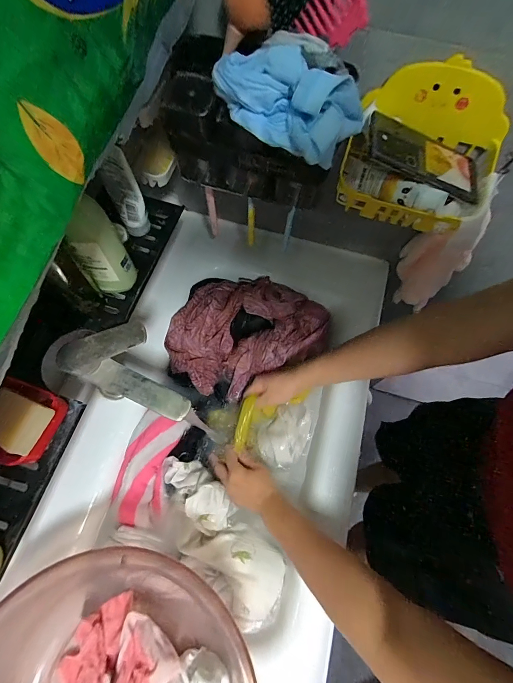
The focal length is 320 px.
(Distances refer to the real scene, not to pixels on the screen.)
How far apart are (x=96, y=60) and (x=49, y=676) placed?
2.206 feet

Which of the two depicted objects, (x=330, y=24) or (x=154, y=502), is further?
(x=154, y=502)

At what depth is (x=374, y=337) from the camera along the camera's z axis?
0.45 metres

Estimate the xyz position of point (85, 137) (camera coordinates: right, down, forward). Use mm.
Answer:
(-111, -132, 207)

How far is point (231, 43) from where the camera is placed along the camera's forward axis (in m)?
0.40

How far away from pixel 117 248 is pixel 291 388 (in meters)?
0.34

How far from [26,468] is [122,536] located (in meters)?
0.20

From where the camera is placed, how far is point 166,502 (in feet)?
1.76

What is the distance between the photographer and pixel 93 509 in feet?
1.67

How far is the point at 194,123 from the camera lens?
0.39m

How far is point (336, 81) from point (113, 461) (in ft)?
1.96

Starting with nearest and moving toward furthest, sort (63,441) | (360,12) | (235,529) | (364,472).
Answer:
(360,12) → (63,441) → (235,529) → (364,472)

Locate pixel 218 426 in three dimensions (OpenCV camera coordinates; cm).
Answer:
(-6.9, 15.6, 59.2)

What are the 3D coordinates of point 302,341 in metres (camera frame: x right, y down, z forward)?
(0.088, 0.000, 0.617)

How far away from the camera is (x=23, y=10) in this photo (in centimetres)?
15.8

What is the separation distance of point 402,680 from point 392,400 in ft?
1.70

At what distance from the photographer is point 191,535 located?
0.52 metres

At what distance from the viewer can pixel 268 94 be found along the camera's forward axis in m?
0.33

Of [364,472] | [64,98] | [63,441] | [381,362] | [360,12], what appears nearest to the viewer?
[64,98]

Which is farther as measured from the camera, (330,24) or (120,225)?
(120,225)

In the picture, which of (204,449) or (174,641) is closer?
(174,641)

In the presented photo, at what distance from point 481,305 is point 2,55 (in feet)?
1.44

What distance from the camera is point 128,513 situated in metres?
0.52
